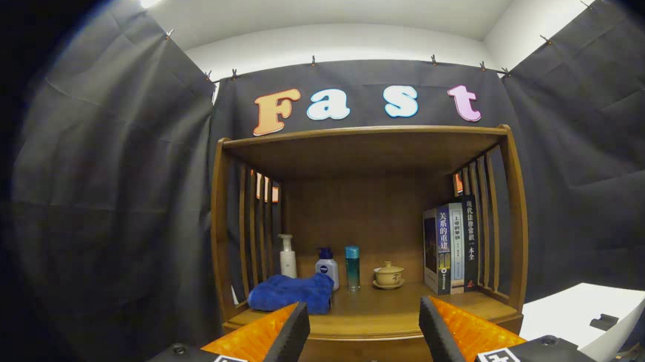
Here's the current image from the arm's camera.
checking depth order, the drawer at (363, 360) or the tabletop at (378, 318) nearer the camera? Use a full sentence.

Between the drawer at (363, 360) and the tabletop at (378, 318), the lens is nearest to the drawer.

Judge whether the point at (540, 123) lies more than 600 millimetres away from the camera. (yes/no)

Yes

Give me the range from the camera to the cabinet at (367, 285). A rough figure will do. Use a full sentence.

Looking through the camera, the cabinet at (367, 285) is about 0.68 metres away.

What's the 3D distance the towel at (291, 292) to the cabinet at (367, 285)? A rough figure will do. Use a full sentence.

The straight-line distance between the towel at (291, 292) and the cabinet at (367, 285) is 0.32 metres.

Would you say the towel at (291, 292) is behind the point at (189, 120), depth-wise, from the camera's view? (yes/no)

No

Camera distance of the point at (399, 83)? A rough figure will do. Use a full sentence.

The distance between the lens and the point at (399, 83) is 1.46 metres.

